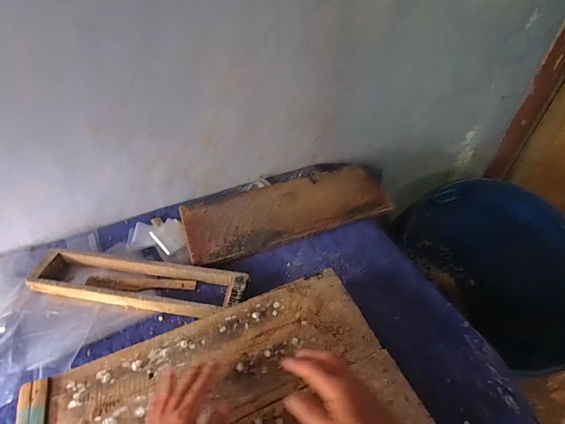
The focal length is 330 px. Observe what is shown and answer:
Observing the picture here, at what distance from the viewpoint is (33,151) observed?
65.1 cm

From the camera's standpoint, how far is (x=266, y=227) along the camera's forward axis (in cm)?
74.7

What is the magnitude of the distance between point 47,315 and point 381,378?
607mm

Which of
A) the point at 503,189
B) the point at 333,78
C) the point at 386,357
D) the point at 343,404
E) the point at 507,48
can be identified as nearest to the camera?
the point at 343,404

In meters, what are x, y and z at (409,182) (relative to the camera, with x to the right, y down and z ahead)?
(0.464, -0.107, 1.214)

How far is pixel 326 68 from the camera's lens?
0.789 metres

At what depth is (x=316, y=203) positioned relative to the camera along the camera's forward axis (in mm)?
791

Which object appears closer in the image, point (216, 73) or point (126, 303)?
point (126, 303)

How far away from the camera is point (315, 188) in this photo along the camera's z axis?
0.834 metres

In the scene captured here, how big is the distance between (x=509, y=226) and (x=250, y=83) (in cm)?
99.8

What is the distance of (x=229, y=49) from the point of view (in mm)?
702

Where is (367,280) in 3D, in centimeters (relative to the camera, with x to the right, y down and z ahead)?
(17.0, 13.7, 66.7)

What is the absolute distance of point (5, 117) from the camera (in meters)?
0.606

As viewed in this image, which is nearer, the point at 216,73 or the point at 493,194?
the point at 216,73

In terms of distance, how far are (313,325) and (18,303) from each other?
0.572 meters

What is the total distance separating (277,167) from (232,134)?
16.1 cm

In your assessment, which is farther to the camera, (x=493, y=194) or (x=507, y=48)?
(x=493, y=194)

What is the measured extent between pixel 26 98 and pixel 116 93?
0.151 meters

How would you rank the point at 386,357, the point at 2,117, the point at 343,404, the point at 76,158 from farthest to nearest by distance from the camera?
the point at 76,158 → the point at 2,117 → the point at 386,357 → the point at 343,404

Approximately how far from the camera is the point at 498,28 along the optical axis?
939mm

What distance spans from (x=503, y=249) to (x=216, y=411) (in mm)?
1201

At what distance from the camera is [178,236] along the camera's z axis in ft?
2.479

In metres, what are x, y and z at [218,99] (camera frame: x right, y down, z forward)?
(-0.146, -0.256, 0.754)
